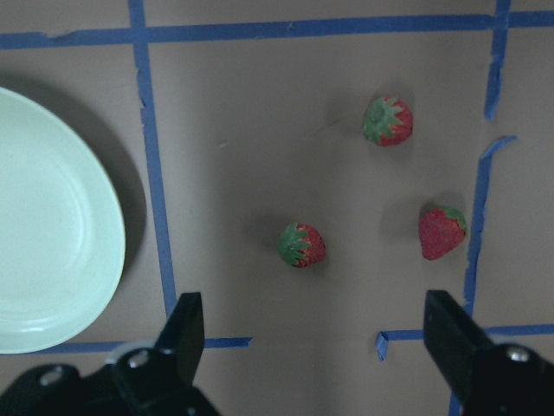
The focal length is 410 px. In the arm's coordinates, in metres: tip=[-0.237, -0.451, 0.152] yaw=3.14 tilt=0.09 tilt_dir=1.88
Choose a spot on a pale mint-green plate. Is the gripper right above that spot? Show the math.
Pale mint-green plate: pixel (62, 230)
Going straight down, the gripper lands at: (298, 202)
Gap right in the image ≈ -0.172 m
Gap up in the image ≈ -0.015 m
Image right, in the arm's axes = (cos(yaw), sin(yaw)) = (cos(3.14), sin(3.14)) = (-1.000, 0.002)
Image up, in the arm's axes = (-sin(yaw), cos(yaw)) = (-0.002, -1.000)
Move = gap right × image right + gap up × image up = -0.172 × (-1.000, 0.002) + (-0.015) × (-0.002, -1.000) = (0.172, 0.015) m
Goal = tip + move = (-0.237, -0.451) + (0.172, 0.015) = (-0.065, -0.436) m
Distance to move = √(0.172² + 0.015²) = 0.173 m
Lined up (within 0.02 m)? 0.173 ≥ 0.02, so no
